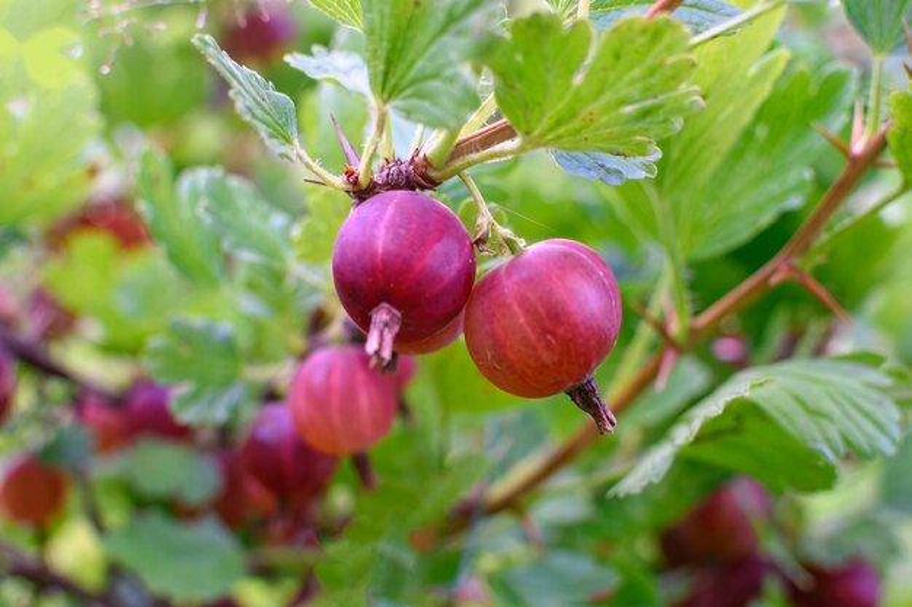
Operator: Depth of the ripe gooseberry near column 547, row 323 from the viewer? I need it in centimetres. Return JSON.
Robot: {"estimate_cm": 16.3}
Operator: distance camera the brown stem near column 697, row 332
I need it in centimetres. Return JSON.
Robot: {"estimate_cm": 22.7}
Operator: How far from the camera would you say the gooseberry cluster near column 493, row 313 is? I need it in centimetres. Return JSON.
Robot: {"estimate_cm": 16.5}
Operator: Can you estimate how far the ripe gooseberry near column 547, row 323 is from the green leaf near column 781, row 425? I need it in centimetres. Return JSON.
Robot: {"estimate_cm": 5.9}
Operator: Which is farther out, the green leaf near column 781, row 425 or the green stem segment near column 372, row 146? Return JSON.
Robot: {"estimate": "green leaf"}
Operator: the depth at the spot at column 796, row 469? I need it in centimetres. Return JSON.
Robot: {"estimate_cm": 22.2}
Operator: Which lies at the greater depth: the spot at column 211, row 347 or the spot at column 538, row 323? Return JSON.
Robot: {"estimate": "spot at column 211, row 347"}
